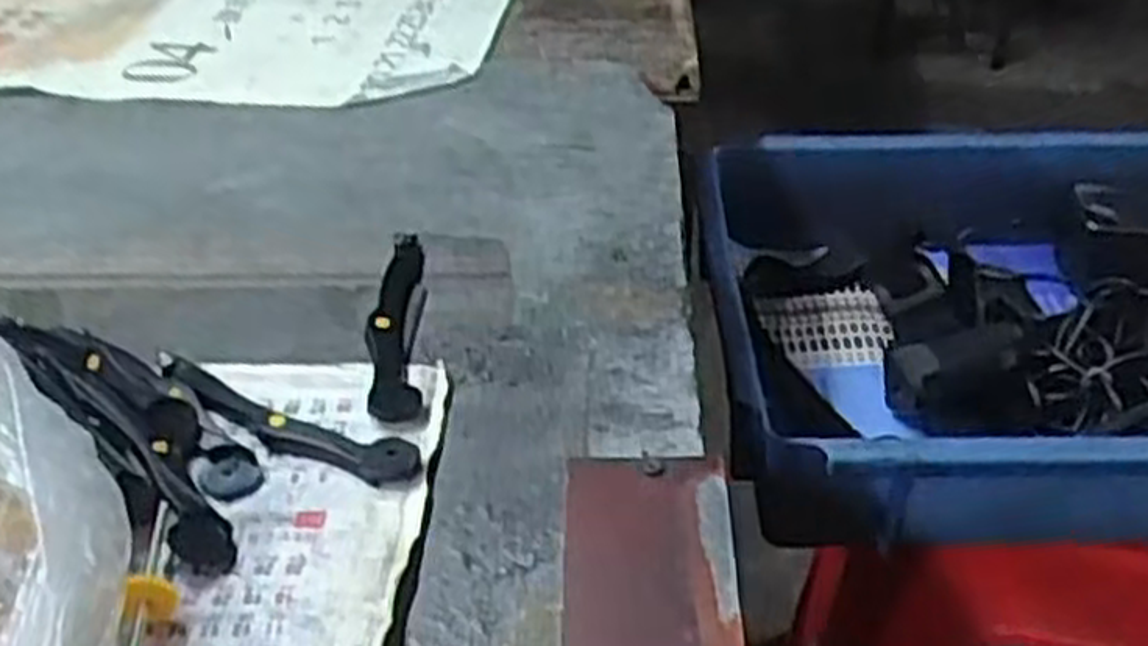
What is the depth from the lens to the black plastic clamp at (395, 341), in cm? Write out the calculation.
Edge pixels: (397, 235), (394, 424)
True size parallel to the image plane ~ 6.8 cm
Size in pixels = sqrt((397 - 394)**2 + (424 - 235)**2) = 189 px
Focal length ~ 1210 px
Distance = focal length * true size / size in pixels = 1210 * 6.8 / 189 = 43.5 cm
